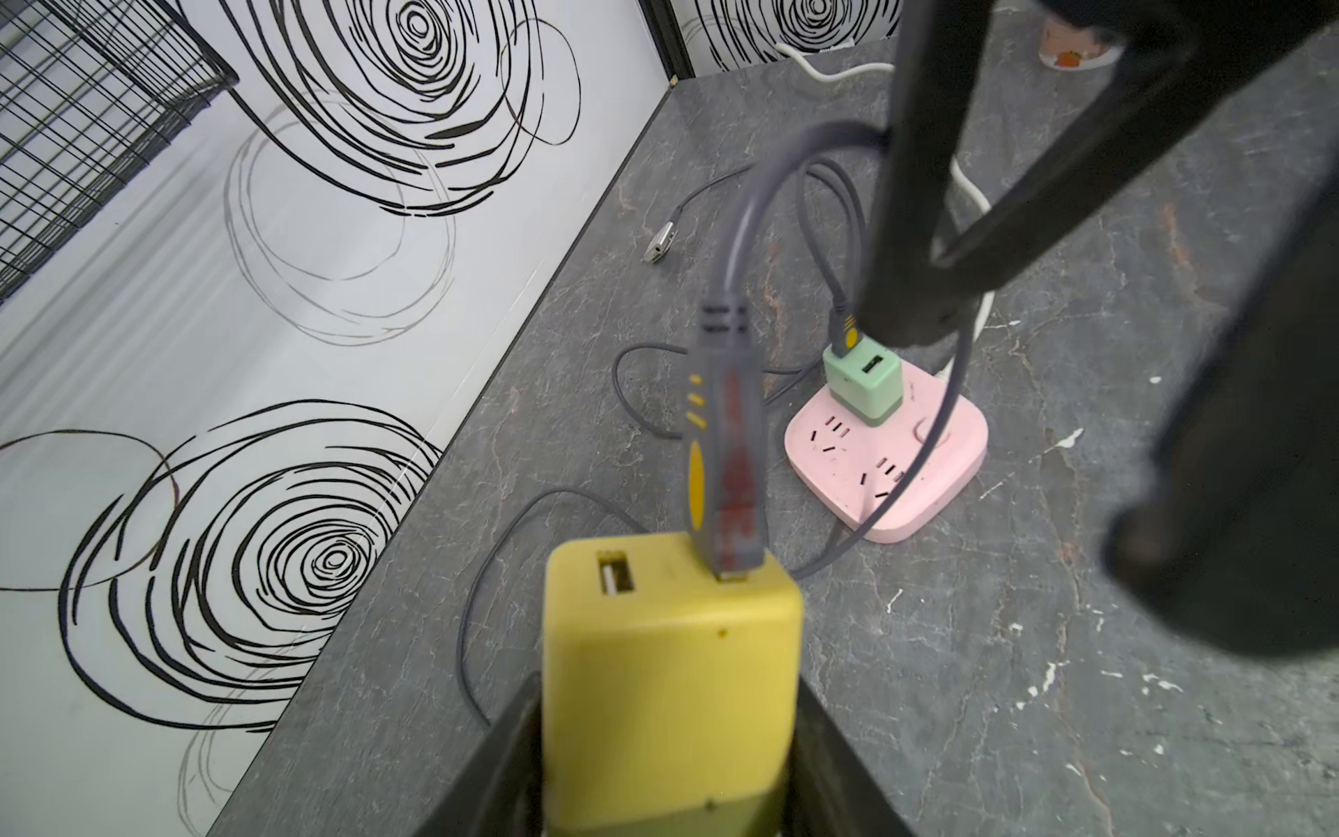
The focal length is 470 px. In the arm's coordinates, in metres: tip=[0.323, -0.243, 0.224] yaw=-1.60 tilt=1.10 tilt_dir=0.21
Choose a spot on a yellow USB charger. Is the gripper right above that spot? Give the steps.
Yellow USB charger: at (667, 652)
Going straight down, the gripper lands at: (665, 688)
Offset right in the image ≈ 0.014 m
Offset up in the image ≈ 0.001 m
Image right, in the arm's axes = (cos(yaw), sin(yaw)) = (cos(-1.60), sin(-1.60)) = (-0.029, -1.000)
Image up, in the arm's axes = (-sin(yaw), cos(yaw)) = (1.000, -0.029)
Move = offset right * image right + offset up * image up = 0.014 * (-0.029, -1.000) + 0.001 * (1.000, -0.029) = (0.001, -0.014) m
New position = tip + move = (0.323, -0.243) + (0.001, -0.014) = (0.324, -0.257) m
Distance to move = sqrt(0.001^2 + (-0.014)^2) = 0.014 m
Lined up (within 0.02 m)? 0.014 < 0.02, so yes
